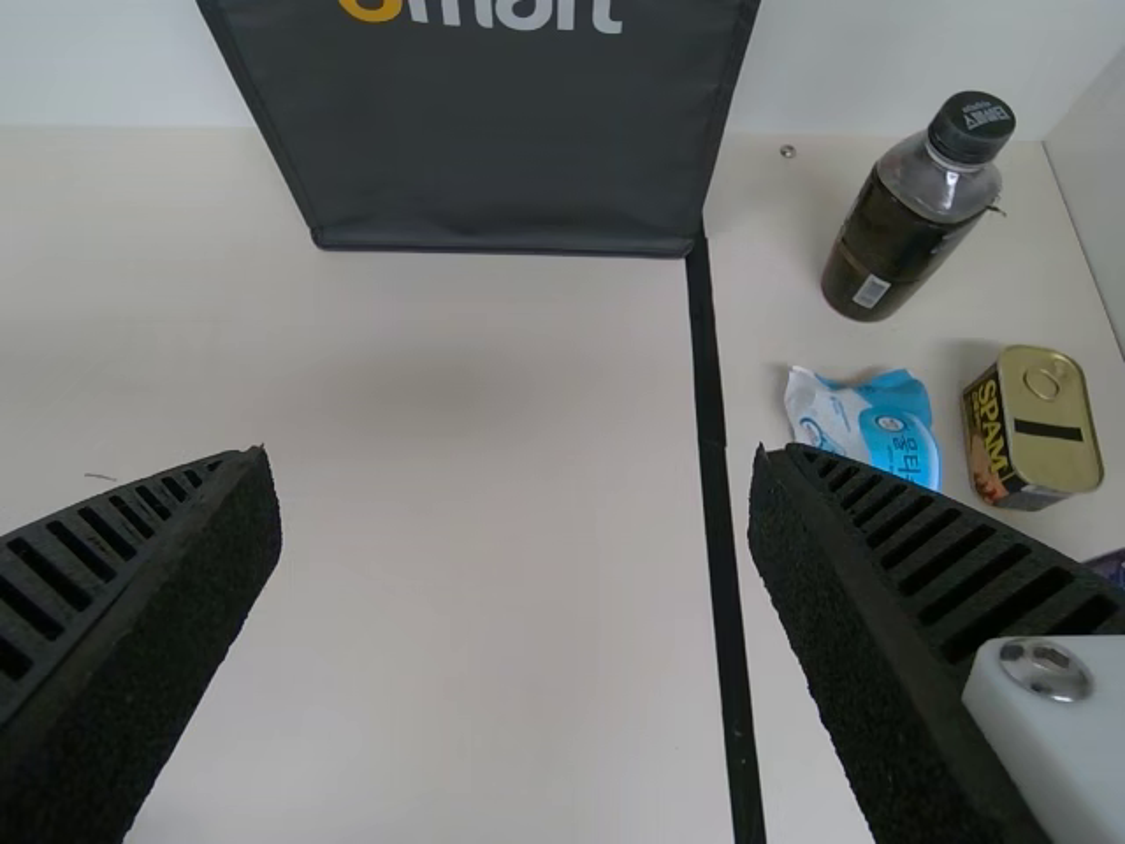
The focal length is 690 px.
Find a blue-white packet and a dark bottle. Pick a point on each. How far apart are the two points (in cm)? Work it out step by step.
Blue-white packet: pixel (865, 422), depth: about 43.2 cm
Dark bottle: pixel (909, 211), depth: about 43.0 cm
Difference across the image: about 13.5 cm
Depth difference = 43.2 - 43.0 = 0.2 cm
Straight-line distance = sqrt(difference across the image^2 + depth difference^2) = sqrt(13.5^2 + 0.2^2) = 13.5 cm
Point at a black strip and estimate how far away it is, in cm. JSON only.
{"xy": [718, 526], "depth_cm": 45.5}
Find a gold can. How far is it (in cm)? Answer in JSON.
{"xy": [1032, 429], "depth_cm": 44.2}
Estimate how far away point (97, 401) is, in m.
0.482
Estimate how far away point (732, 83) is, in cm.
40.2
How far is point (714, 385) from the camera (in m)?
0.500
